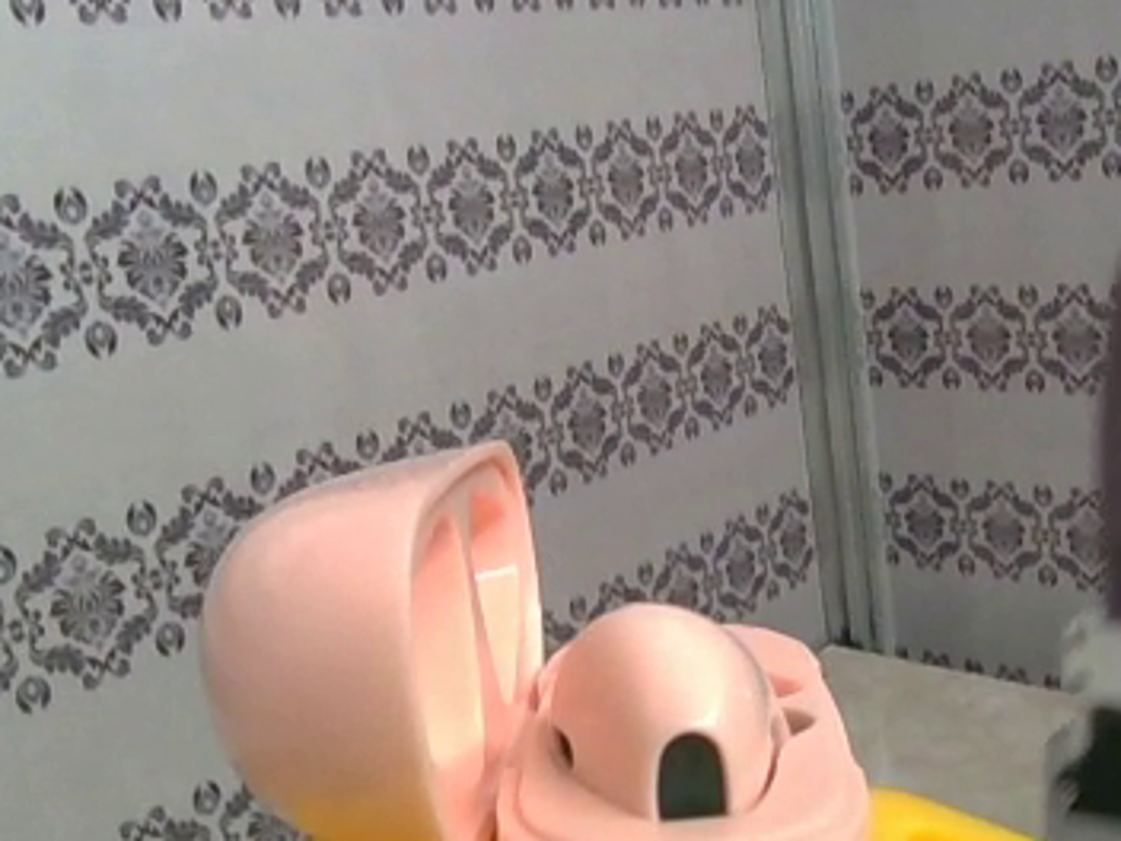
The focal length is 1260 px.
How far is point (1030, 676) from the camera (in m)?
0.86
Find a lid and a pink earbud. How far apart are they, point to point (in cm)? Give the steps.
Lid: at (374, 606), depth ~ 6.4 cm
Pink earbud: at (664, 721), depth ~ 6.4 cm
Offset across the image ~ 1.6 cm
Depth offset = 6.4 - 6.4 = 0.0 cm
Distance = sqrt(offset across the image**2 + depth offset**2) = sqrt(1.6**2 + 0.0**2) = 1.6 cm
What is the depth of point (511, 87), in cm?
68.3
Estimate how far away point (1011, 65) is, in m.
0.76
